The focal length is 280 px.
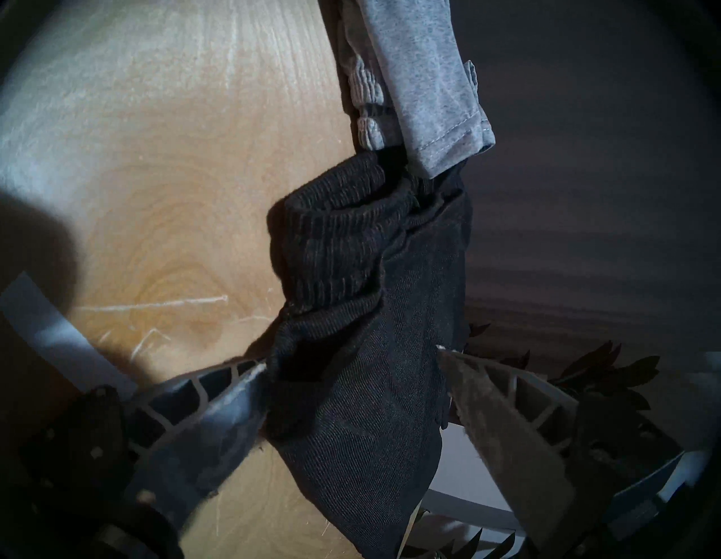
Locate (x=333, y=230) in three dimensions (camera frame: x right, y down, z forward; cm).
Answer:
(-0.8, -1.8, 10.3)

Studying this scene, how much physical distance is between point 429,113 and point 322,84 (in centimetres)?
5.7

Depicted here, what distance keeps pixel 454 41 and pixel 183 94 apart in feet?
0.47

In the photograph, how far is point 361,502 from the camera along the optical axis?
15.8cm

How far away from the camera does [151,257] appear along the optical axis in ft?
0.23

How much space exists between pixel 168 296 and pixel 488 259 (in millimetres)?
1199

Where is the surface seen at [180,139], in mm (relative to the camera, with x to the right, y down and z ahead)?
(-51, -41, 72)

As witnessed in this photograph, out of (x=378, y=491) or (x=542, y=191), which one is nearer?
(x=378, y=491)

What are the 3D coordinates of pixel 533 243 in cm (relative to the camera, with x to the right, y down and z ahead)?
(66.7, -12.9, 97.5)

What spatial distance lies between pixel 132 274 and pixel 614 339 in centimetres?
161.0

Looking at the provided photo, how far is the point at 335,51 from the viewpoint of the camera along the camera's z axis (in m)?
0.13

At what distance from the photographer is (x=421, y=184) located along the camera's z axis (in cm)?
18.7

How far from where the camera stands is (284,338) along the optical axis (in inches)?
4.23

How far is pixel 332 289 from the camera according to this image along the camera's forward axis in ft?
0.38

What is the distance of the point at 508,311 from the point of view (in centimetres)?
123.2

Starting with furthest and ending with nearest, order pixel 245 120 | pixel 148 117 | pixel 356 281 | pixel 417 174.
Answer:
pixel 417 174
pixel 356 281
pixel 245 120
pixel 148 117

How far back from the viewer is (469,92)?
14.2 cm

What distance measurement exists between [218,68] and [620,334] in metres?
1.58

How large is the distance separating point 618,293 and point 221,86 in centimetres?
138.5

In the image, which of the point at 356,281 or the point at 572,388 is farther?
the point at 572,388

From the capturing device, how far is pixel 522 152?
804mm

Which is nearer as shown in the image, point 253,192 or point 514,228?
point 253,192

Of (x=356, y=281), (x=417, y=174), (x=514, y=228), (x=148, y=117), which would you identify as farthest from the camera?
(x=514, y=228)
